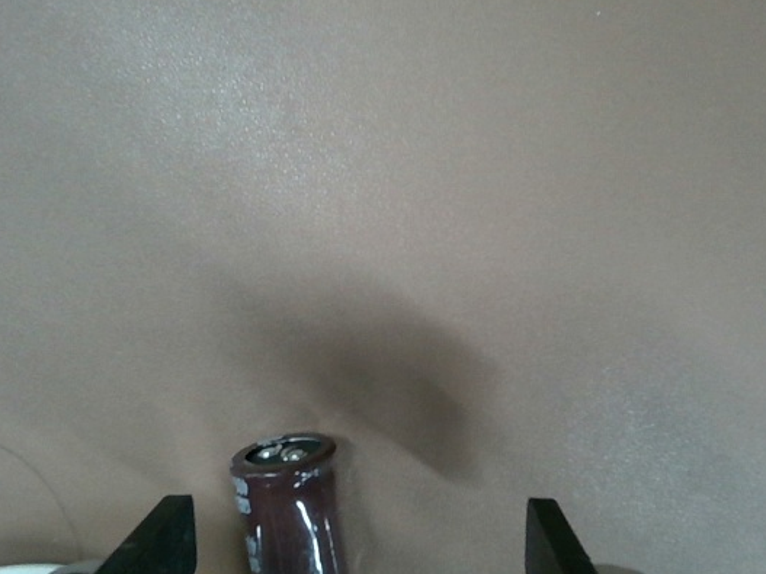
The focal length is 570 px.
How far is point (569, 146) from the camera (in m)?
0.163
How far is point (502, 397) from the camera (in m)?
0.172
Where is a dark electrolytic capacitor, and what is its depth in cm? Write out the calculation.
Position in the image: (282, 475)
Edges: (249, 556), (342, 543)
Apparent span = √((342 - 249)² + (556 - 543)²) = 94 px
Real span ≈ 2.6 cm
Distance from the camera = focal length · real span / apparent span = 570 · 2.6 / 94 = 15.8 cm
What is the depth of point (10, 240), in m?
0.164
